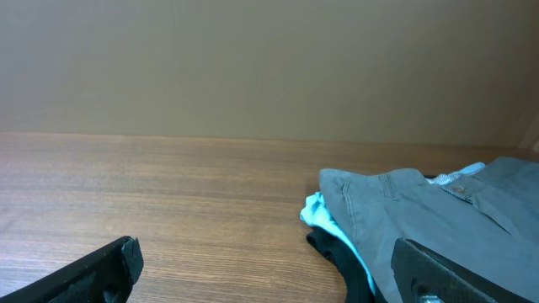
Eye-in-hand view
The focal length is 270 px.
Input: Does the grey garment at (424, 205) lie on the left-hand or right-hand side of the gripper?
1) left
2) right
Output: 2
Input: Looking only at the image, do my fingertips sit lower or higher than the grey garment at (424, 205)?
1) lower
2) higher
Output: 1
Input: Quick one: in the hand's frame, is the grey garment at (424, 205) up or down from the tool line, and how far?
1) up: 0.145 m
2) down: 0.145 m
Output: 2
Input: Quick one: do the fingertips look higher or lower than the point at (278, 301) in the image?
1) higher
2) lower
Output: 1
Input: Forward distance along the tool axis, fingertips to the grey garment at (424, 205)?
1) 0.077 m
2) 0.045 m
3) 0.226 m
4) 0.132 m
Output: 3
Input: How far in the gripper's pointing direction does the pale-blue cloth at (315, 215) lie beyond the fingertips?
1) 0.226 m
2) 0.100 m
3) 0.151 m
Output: 1
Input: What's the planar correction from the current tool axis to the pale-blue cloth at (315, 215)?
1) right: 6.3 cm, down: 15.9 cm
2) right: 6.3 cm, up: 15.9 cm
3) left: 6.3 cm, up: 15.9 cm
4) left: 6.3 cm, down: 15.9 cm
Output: 1
